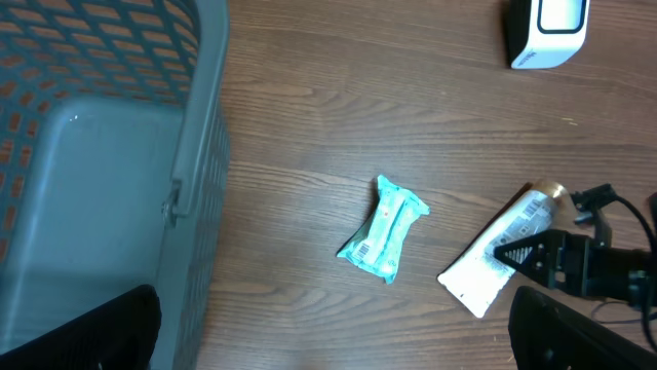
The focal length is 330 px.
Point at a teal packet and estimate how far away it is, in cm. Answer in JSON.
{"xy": [373, 248], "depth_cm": 44.2}
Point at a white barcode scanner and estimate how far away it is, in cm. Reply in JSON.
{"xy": [546, 22], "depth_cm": 46.7}
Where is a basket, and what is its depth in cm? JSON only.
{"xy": [115, 138], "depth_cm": 44.9}
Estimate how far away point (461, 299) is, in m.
0.461
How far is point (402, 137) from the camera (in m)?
0.496
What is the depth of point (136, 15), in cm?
27.7
